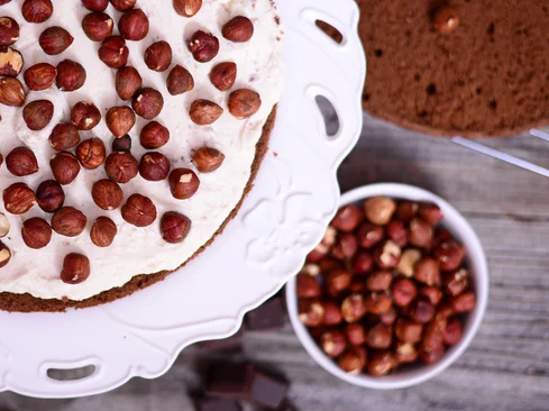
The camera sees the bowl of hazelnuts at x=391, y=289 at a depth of 21in.
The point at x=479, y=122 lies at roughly 20in from the camera.
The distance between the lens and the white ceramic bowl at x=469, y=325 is 20in.
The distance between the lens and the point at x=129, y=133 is 17in.
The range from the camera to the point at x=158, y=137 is 17in.
